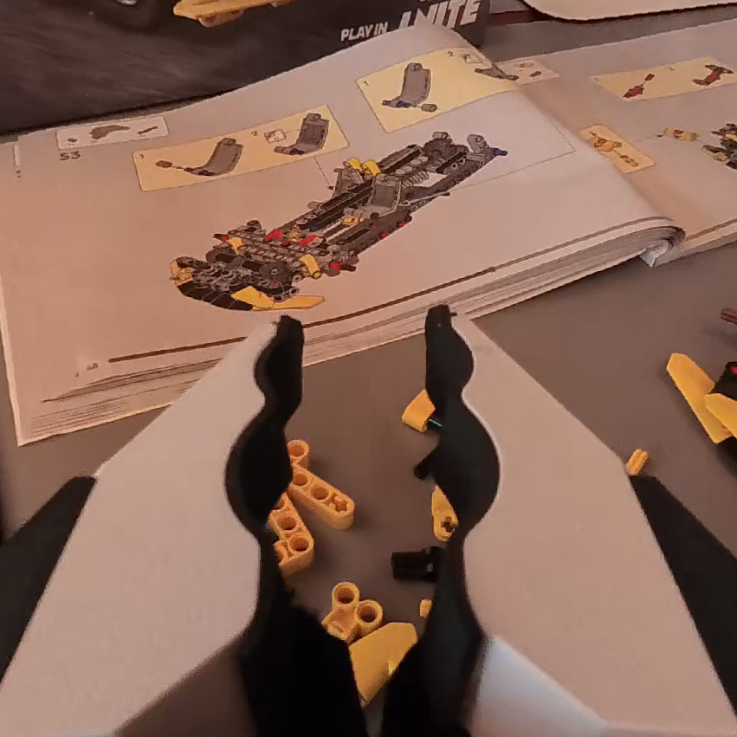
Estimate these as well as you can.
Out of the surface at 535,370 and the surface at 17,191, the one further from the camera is the surface at 17,191.
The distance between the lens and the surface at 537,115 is 34.6 cm.
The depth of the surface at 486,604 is 7.4 cm.
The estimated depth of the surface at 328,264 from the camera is 29.1 cm.
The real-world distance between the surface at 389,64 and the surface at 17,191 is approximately 19.6 cm.
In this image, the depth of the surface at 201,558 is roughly 8.1 cm.
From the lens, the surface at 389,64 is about 37.8 cm away.
